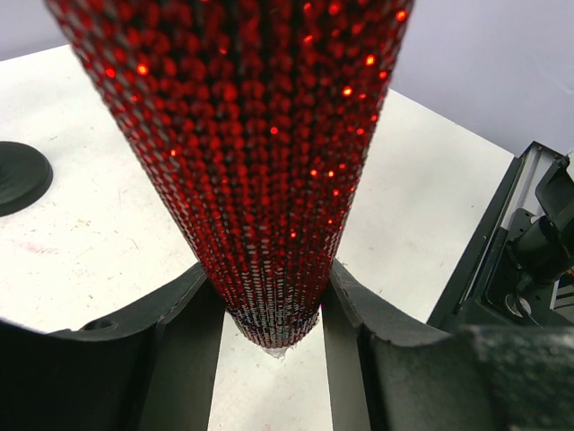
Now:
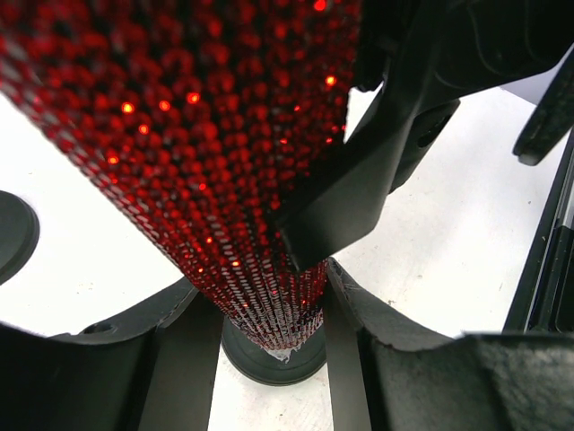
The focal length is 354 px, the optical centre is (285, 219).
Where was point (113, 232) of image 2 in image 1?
[112, 187]
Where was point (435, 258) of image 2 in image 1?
[386, 237]
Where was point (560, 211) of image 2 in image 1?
[501, 216]
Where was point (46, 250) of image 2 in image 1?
[54, 194]
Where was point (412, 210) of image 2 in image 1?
[369, 200]
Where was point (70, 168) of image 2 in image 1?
[84, 140]
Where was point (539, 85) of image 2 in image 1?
[487, 125]
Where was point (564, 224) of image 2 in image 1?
[502, 225]
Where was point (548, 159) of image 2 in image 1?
[488, 174]
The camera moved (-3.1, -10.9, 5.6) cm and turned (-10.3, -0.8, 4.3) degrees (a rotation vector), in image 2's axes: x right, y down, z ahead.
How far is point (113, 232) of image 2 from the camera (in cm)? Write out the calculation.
In image 1: (112, 187)
Lens distortion: small
With the camera's turn undone = (112, 187) rotated by (10.3, 0.8, -4.3) degrees = (109, 135)
Shift in y = 135 - 232 = -97 px
Pixels from centre = 135 - 219 = -84 px
Depth = (focal length · move down - pixels from centre · move ahead) / shift = (354 · (-10.9) - (-84) · 5.6) / (-97) = (-3858.6 - (-470.4)) / (-97) = -3388.2 / (-97) = 34.9 cm
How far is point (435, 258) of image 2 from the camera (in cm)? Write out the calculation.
In image 1: (386, 237)
Lens distortion: small
With the camera's turn undone = (386, 237) rotated by (10.3, 0.8, -4.3) degrees = (391, 165)
Shift in y = 165 - 258 = -93 px
Pixels from centre = 165 - 219 = -54 px
Depth = (focal length · move down - pixels from centre · move ahead) / shift = (354 · (-10.9) - (-54) · 5.6) / (-93) = (-3858.6 - (-302.4)) / (-93) = -3556.2 / (-93) = 38.2 cm
